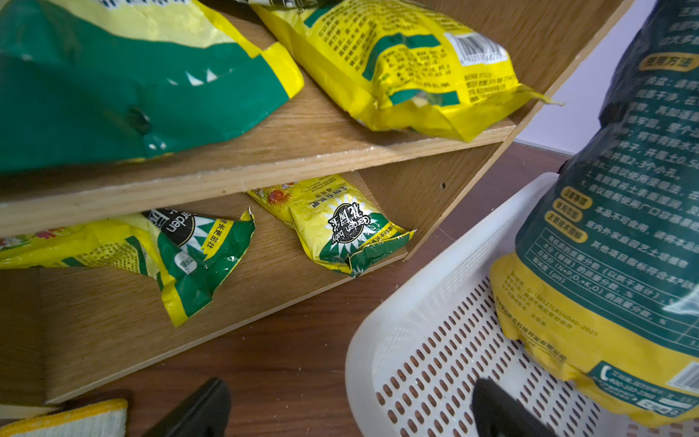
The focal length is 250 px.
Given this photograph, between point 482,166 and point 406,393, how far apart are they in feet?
0.60

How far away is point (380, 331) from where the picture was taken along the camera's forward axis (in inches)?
5.54

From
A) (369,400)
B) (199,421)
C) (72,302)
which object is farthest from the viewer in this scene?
(72,302)

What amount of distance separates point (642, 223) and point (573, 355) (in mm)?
108

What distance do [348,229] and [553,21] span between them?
0.593ft

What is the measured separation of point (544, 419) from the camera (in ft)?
0.76

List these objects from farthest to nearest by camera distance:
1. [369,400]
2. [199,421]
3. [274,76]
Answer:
[369,400] → [274,76] → [199,421]

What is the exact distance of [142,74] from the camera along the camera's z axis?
7.6cm

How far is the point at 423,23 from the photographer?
0.392 feet

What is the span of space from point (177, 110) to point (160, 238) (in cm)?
10.1

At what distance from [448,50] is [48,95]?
132 millimetres

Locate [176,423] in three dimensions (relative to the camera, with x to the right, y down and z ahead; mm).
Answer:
(-48, 53, 65)

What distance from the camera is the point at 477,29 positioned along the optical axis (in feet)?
0.58

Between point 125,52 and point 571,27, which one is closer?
point 125,52

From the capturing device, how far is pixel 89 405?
15.4 centimetres

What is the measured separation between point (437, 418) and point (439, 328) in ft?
0.24

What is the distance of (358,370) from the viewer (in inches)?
5.07

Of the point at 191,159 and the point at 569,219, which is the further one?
the point at 569,219

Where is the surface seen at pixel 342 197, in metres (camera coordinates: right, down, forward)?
(-0.007, -0.017, 0.243)

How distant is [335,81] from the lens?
11.2 centimetres

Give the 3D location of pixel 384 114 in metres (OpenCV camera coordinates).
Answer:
(0.013, -0.035, 0.097)

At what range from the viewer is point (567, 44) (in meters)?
0.14

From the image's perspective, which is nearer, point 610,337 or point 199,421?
point 199,421
